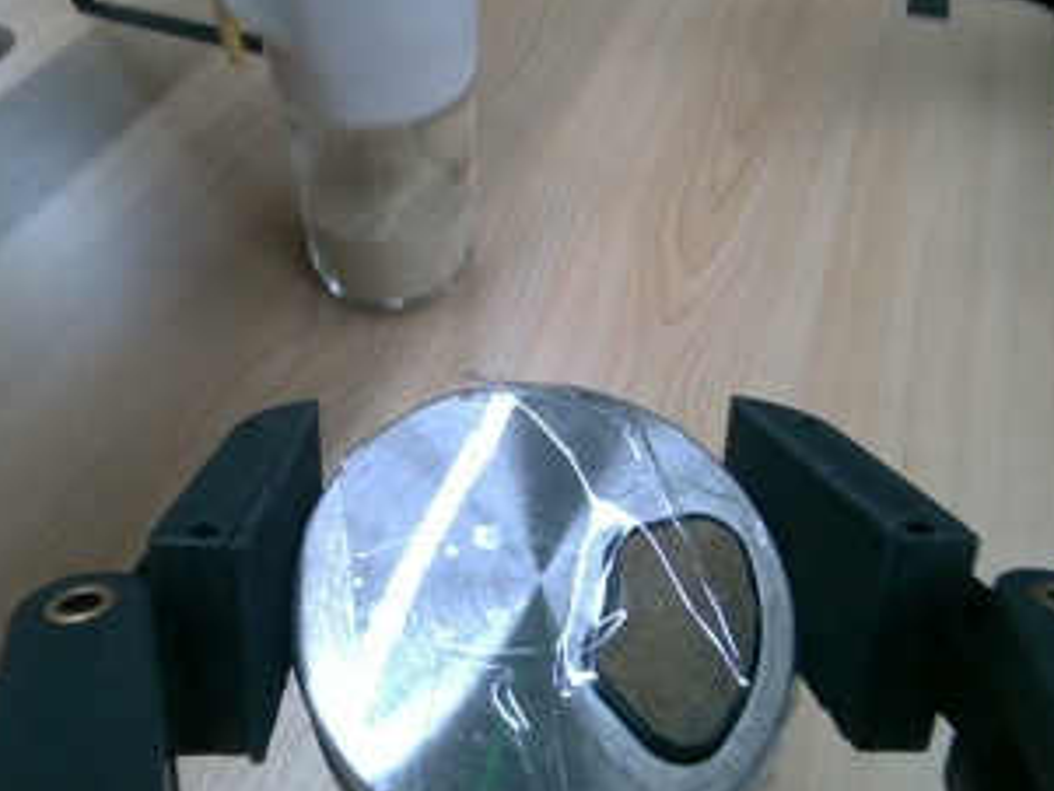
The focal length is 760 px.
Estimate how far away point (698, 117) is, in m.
0.50
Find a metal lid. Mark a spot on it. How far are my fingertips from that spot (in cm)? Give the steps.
Where the fingertips would meet: at (513, 453), depth ≈ 11.2 cm
Metal lid: at (544, 635), depth ≈ 7.7 cm
Forward = object depth - fingertip depth = 7.7 - 11.2 = -3.5 cm
Right of the fingertips ≈ 0.0 cm
Down from the fingertips ≈ 1.6 cm
Total distance = sqrt(forward^2 + right^2 + down^2) = sqrt((-3.5)^2 + 0.0^2 + 1.6^2) = 3.8 cm
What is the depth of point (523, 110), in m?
0.51
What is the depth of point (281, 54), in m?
0.29
